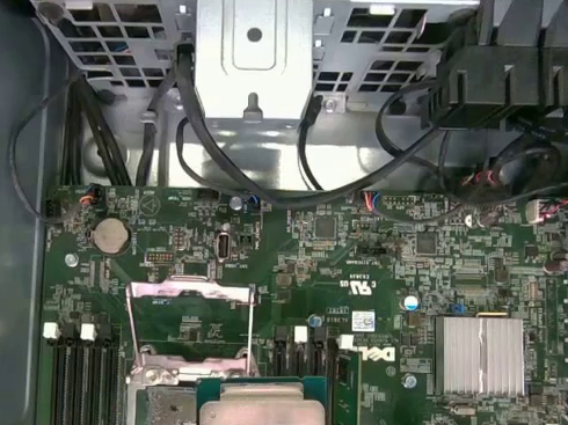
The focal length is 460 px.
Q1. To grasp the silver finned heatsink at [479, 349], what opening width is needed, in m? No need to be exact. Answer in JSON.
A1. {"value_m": 0.05}

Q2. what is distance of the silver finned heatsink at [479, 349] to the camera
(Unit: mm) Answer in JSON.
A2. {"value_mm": 247}

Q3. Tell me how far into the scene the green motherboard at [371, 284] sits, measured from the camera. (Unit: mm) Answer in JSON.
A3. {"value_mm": 262}

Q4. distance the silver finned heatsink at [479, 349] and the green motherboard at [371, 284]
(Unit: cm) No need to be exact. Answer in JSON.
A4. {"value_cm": 7}

